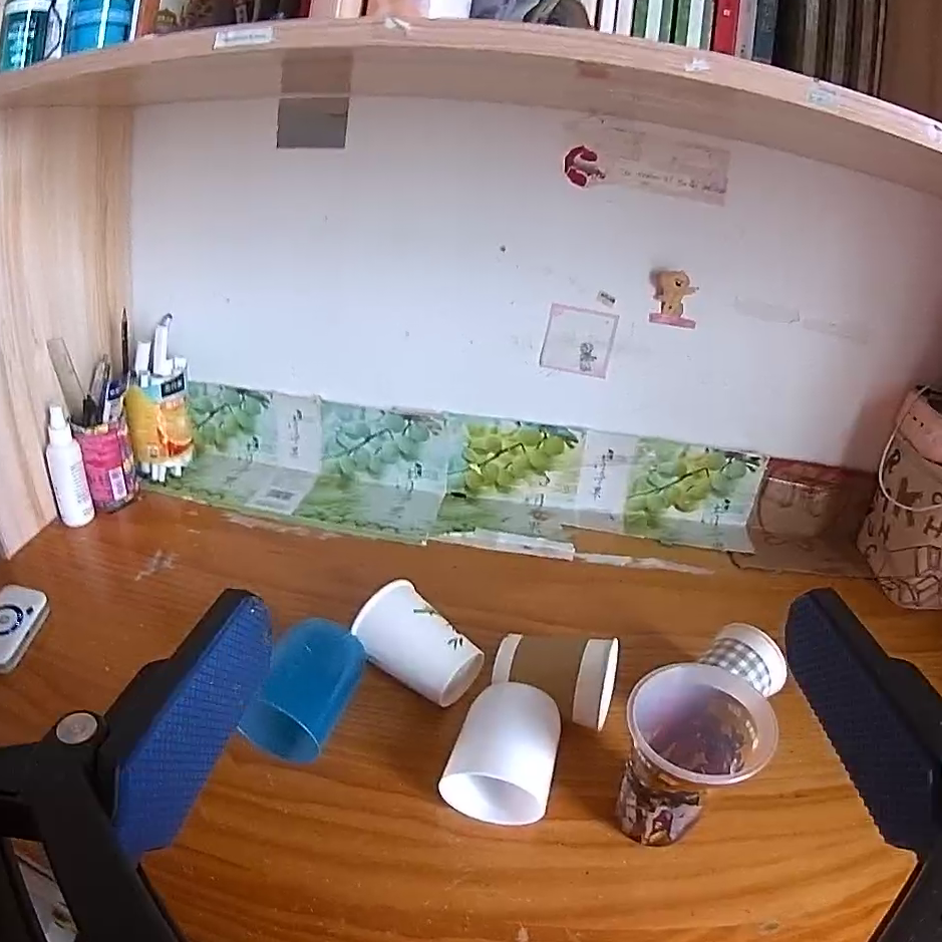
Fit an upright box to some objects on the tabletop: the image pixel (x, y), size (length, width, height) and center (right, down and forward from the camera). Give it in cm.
- white paper cup: [500, 767]; [8.2, 6.4, 5.7]; [2.1, 19.2, 37.9] cm
- clear plastic cup: [696, 729]; [9.3, 8.1, 11.1]; [12.3, 19.1, 34.1] cm
- white paper cup: [399, 632]; [8.8, 4.6, 6.9]; [-4.3, 14.1, 45.0] cm

